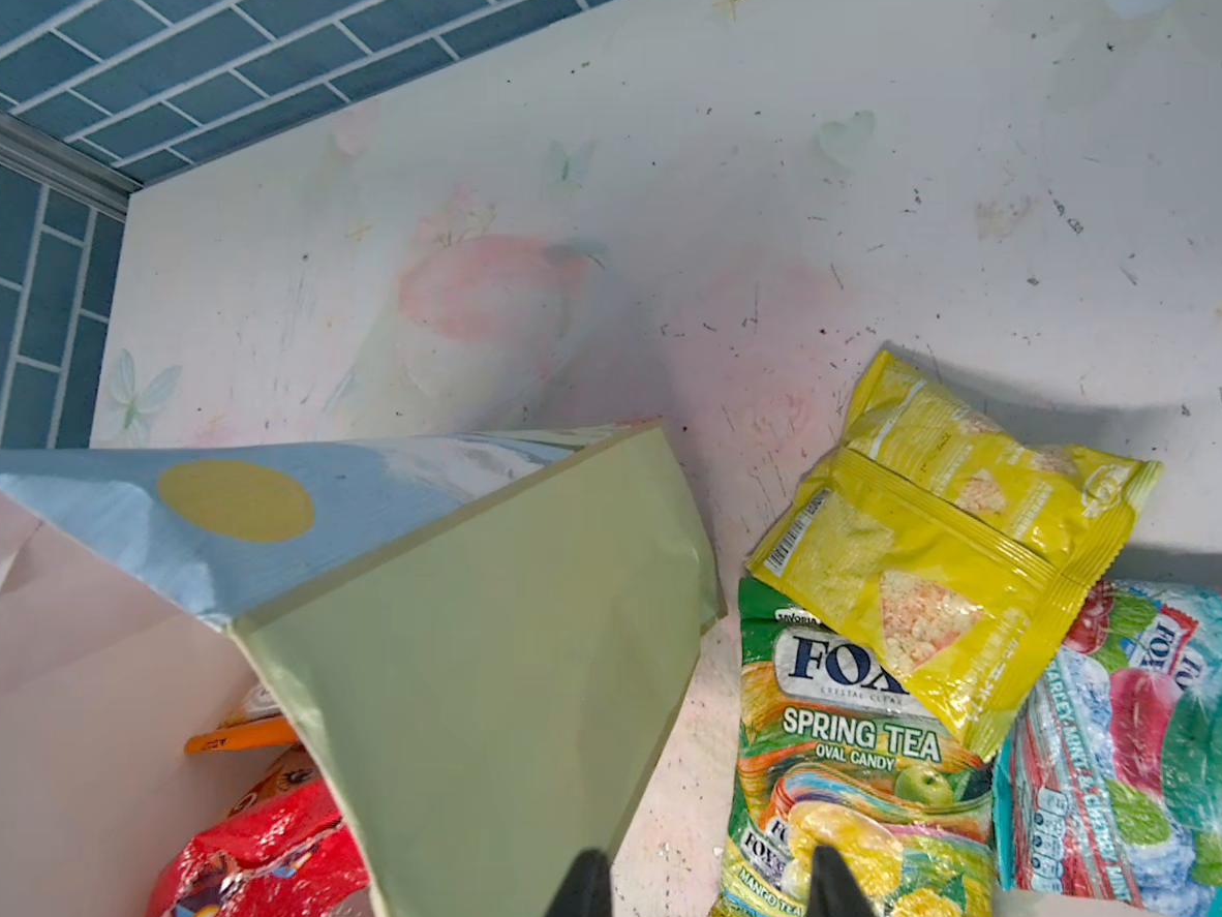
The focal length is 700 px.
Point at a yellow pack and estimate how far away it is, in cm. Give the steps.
Pixel: (944, 541)
Opposite edges: (825, 459), (1076, 613)
Apparent size = sqrt((1076 - 825)^2 + (613 - 459)^2) = 294 px
Actual size ≈ 12.8 cm
Distance from the camera = focal length * actual size / apparent size = 700 * 12.8 / 294 = 30.5 cm
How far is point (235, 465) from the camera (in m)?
0.167
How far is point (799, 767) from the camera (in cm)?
32.8
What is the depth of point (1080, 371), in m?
0.340
